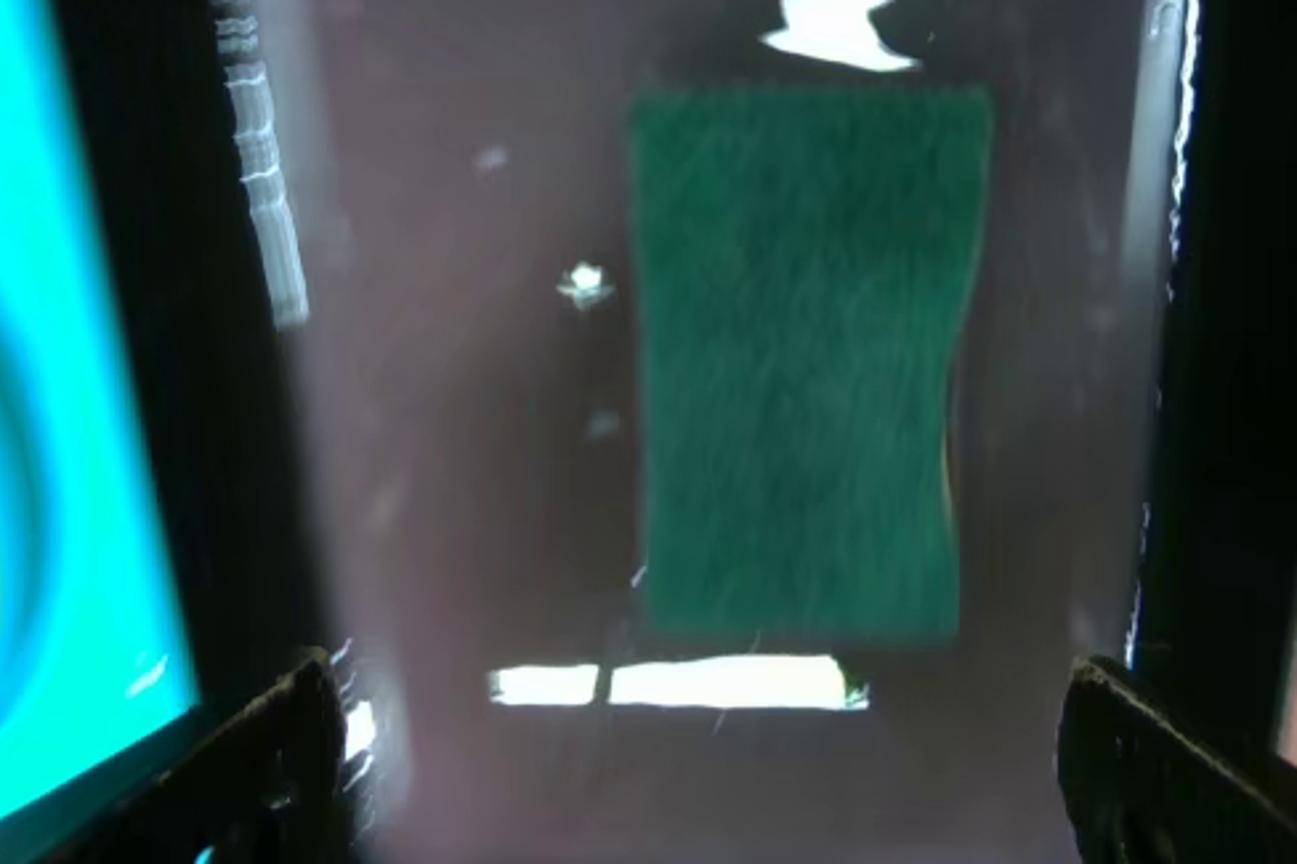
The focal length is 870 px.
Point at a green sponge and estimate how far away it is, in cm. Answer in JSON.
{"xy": [806, 187], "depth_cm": 12.7}
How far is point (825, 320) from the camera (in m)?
0.132
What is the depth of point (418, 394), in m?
0.169
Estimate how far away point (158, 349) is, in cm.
14.1
